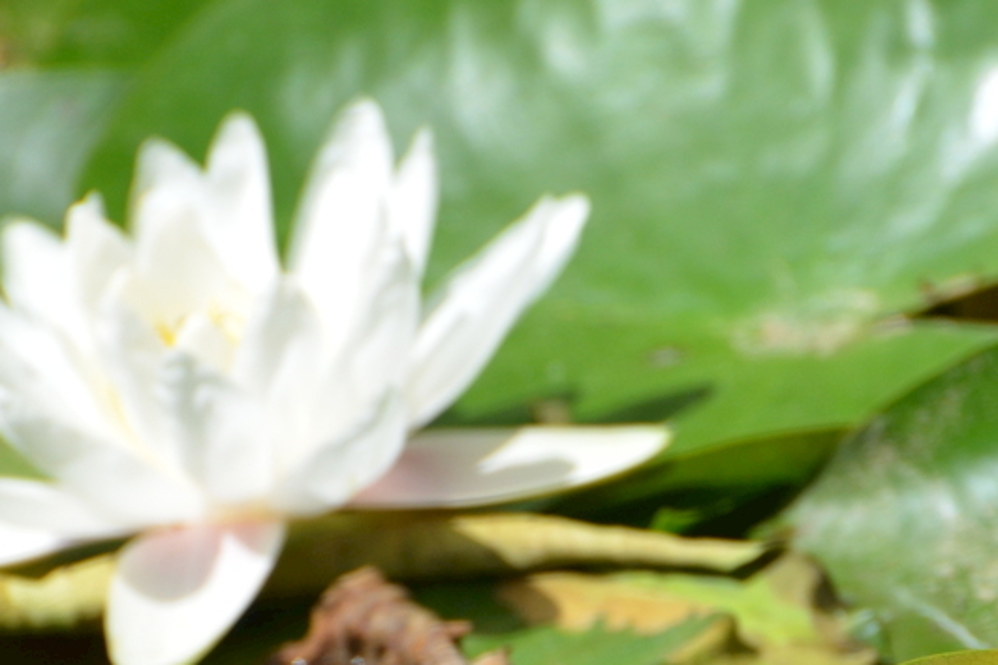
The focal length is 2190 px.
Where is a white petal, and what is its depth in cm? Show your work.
Location: (510, 464)
Edge pixels: (352, 502), (666, 436)
Size in the image = sqrt((666 - 352)^2 + (502 - 436)^2) = 321 px
Real size ≈ 5.3 cm
Depth = focal length * real size / size in the image = 2190 * 5.3 / 321 = 36.2 cm
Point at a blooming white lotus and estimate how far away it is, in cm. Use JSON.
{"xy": [222, 378], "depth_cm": 32.1}
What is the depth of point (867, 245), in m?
0.401
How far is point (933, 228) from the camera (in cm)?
39.9
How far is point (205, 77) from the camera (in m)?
0.427
